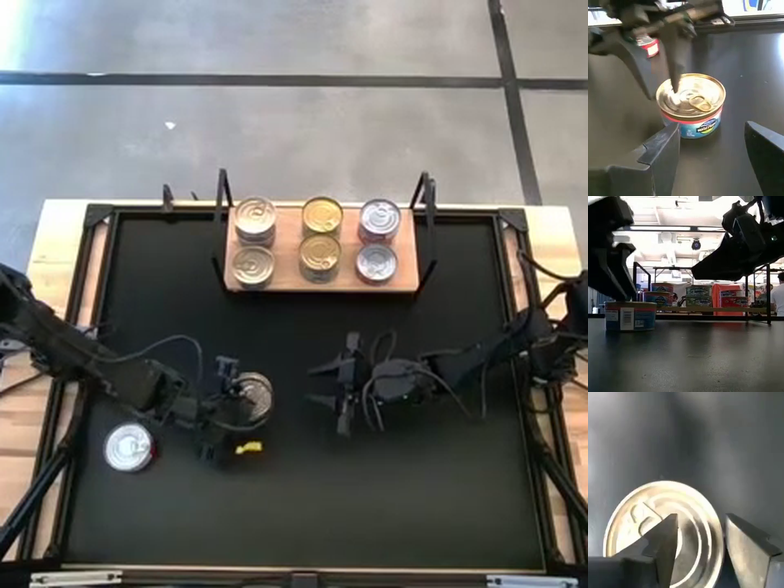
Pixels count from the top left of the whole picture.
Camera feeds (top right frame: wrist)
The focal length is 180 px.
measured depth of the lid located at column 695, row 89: 21.5 cm.
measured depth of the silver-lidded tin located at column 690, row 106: 19.9 cm.
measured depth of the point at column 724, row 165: 19.0 cm.
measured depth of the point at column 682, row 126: 20.3 cm.
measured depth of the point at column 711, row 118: 20.1 cm.
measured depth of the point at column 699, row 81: 22.3 cm.
